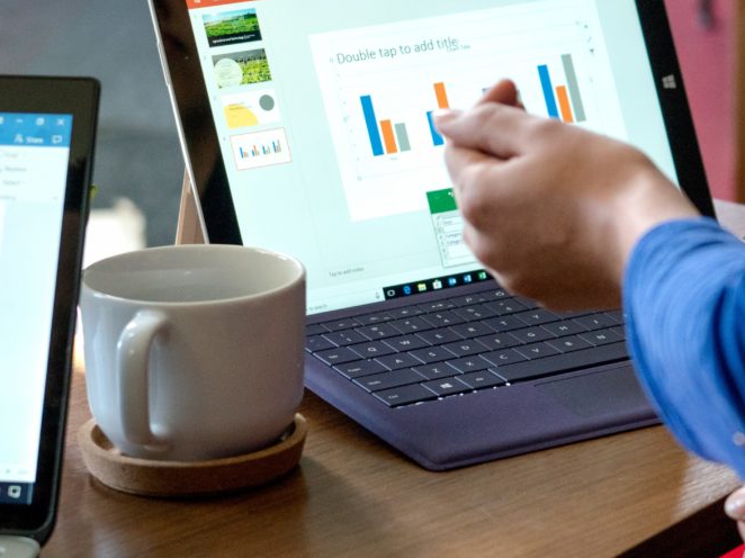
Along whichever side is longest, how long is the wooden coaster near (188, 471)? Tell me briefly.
Around 94 mm long.
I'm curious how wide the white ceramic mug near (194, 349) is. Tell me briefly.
102 mm wide.
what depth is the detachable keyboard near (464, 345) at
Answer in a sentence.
The depth is 1002 mm.
